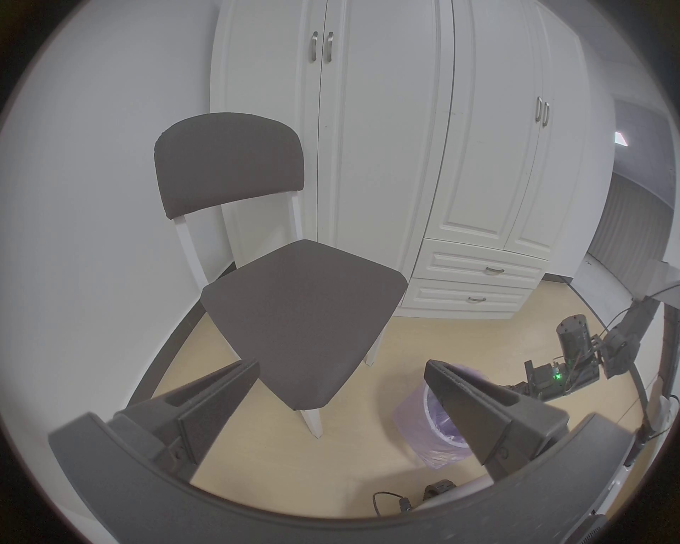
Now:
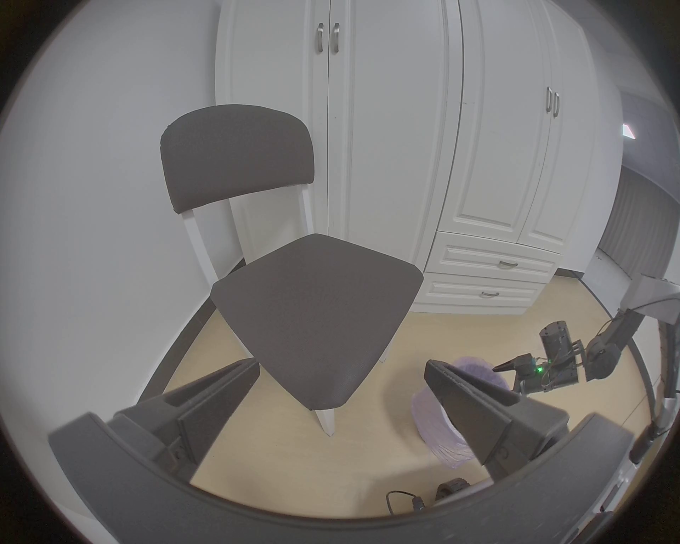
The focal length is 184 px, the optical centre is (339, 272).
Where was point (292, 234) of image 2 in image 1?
[282, 239]
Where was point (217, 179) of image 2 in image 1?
[209, 186]
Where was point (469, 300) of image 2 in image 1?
[456, 305]
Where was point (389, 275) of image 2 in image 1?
[374, 281]
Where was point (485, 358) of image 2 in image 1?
[472, 362]
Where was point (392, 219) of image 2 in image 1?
[379, 226]
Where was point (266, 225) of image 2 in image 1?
[257, 230]
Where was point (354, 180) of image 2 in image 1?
[343, 187]
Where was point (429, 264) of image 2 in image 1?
[416, 270]
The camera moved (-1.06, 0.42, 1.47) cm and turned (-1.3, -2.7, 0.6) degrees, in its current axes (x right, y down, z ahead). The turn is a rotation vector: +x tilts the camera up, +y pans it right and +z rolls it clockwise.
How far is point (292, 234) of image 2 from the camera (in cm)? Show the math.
In image 1: (282, 239)
Lens distortion: small
Corrected for the turn = (282, 239) rotated by (1.3, 2.7, -0.6) degrees = (291, 236)
Shift in y = 236 - 234 = 2 px, too small to triangulate
Depth ~ 67.9 cm
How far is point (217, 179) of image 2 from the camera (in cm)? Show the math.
In image 1: (209, 186)
Lens distortion: too large to triangulate
Depth ~ 30.3 cm
